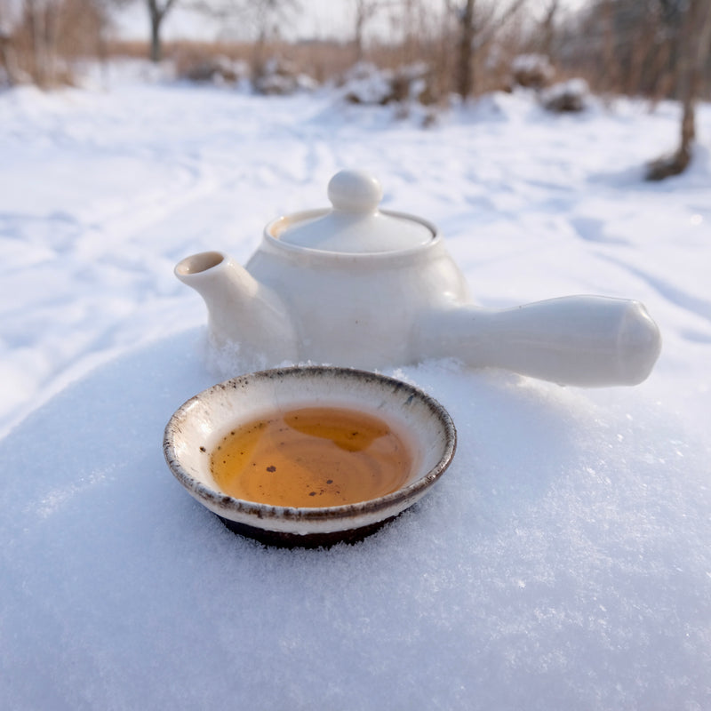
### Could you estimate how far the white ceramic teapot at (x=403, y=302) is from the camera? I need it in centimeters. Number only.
30.3

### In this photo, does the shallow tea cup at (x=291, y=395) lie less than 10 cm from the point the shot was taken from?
no

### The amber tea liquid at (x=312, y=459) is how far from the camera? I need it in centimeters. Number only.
25.5

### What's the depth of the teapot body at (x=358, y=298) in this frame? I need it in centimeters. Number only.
29.9

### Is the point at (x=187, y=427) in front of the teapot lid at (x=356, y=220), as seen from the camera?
yes

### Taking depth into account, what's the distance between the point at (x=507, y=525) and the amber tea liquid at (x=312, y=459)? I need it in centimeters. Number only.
5.9

